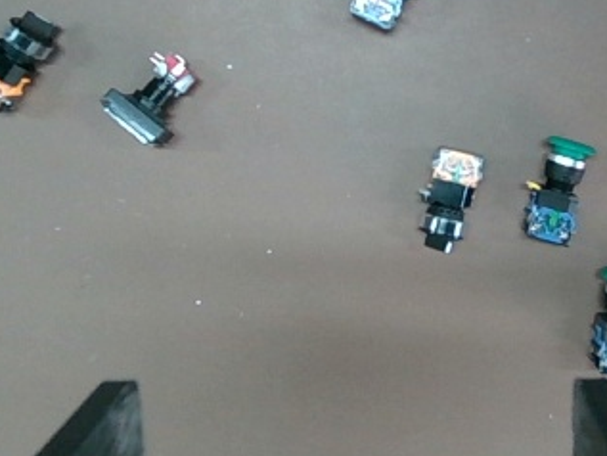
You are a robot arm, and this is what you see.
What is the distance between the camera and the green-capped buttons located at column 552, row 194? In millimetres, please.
535 millimetres
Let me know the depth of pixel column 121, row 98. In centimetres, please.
55.3 centimetres
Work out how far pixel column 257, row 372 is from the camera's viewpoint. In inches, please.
23.8 inches
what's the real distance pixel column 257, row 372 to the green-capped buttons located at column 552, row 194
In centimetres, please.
26.6 centimetres
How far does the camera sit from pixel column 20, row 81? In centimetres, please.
57.0 centimetres
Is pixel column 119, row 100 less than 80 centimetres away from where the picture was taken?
yep
